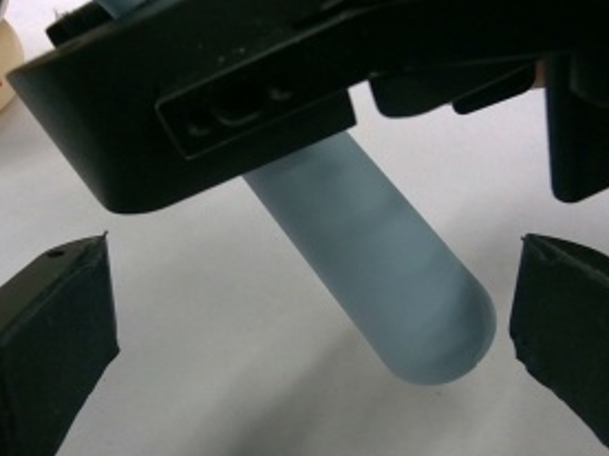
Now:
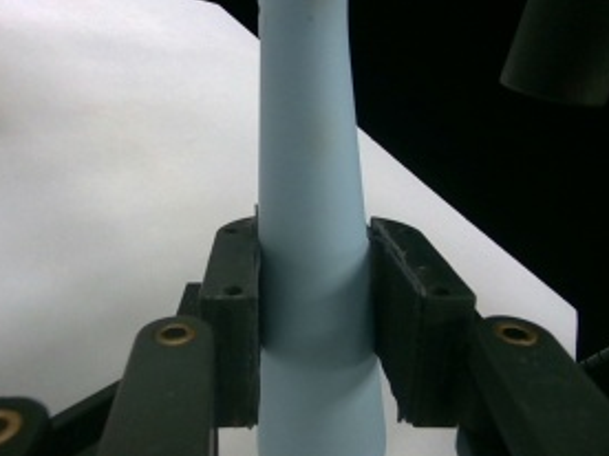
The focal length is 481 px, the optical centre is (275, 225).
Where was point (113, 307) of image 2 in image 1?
[219, 268]
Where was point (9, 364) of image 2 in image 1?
[133, 339]
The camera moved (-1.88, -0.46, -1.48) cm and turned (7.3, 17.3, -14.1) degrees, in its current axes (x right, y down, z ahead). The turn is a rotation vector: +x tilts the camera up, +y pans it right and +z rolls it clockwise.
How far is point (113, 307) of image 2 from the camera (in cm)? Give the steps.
In image 1: (219, 268)
Lens distortion: small
With the camera's turn undone = (219, 268) rotated by (-7.3, -17.3, 14.1) degrees = (42, 301)
Disparity in x = 42 − 113 = -71 px
Pixels from centre = 42 − 275 = -233 px
Depth = (focal length × move right − pixels from centre × move ahead) / disparity = (481 × (-1.88) − (-233) × (-1.48)) / (-71) = (-904.28 − 344.84) / (-71) = -1249.12 / (-71) = 17.6 cm
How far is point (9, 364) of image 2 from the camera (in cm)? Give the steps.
In image 1: (133, 339)
Lens distortion: small
With the camera's turn undone = (133, 339) rotated by (-7.3, -17.3, 14.1) degrees = (-94, 364)
Disparity in x = -94 − 9 = -103 px
Pixels from centre = -94 − 275 = -369 px
Depth = (focal length × move right − pixels from centre × move ahead) / disparity = (481 × (-1.88) − (-369) × (-1.48)) / (-103) = (-904.28 − 546.12) / (-103) = -1450.4 / (-103) = 14.1 cm
